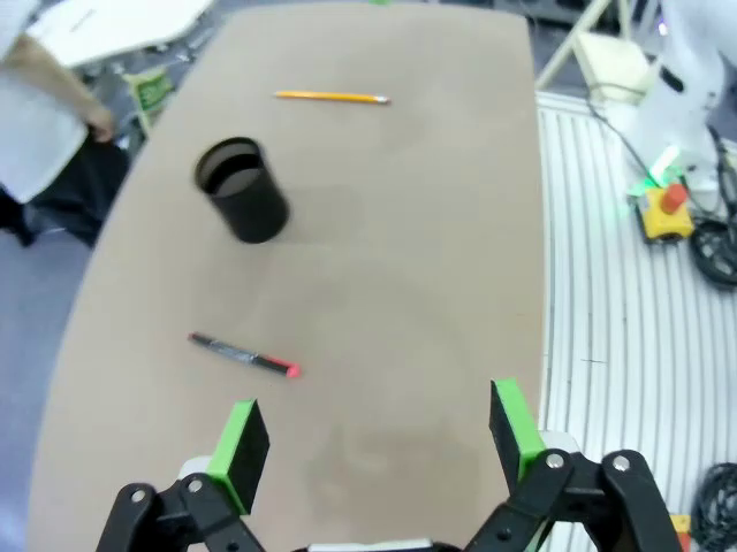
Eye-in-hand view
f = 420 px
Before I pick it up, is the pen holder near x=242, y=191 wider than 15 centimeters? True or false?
False
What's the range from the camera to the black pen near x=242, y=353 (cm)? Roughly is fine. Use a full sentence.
In this image, the depth of the black pen near x=242, y=353 is roughly 43 centimeters.
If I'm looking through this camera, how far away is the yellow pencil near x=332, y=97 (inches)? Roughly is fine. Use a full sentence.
The camera sees the yellow pencil near x=332, y=97 at a depth of 23 inches.
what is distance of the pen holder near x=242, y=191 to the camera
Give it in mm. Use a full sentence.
The range from the camera to the pen holder near x=242, y=191 is 406 millimeters.
